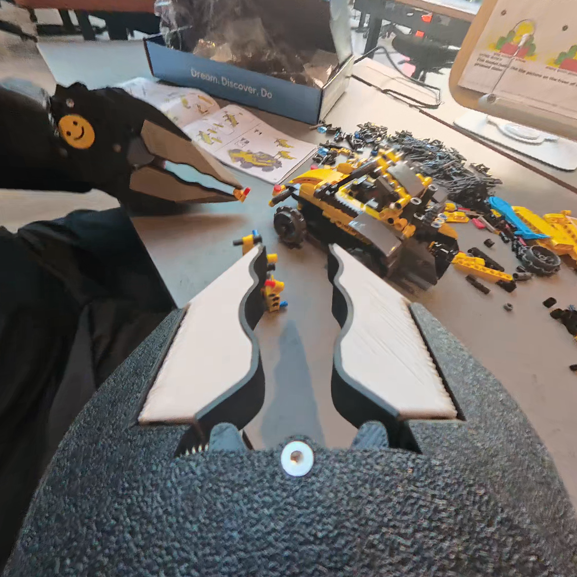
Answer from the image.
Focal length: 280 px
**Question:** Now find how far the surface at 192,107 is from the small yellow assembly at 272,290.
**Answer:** 378 mm.

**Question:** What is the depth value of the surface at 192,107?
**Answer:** 430 mm.

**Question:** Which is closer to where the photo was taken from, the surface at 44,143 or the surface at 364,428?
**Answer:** The surface at 364,428.

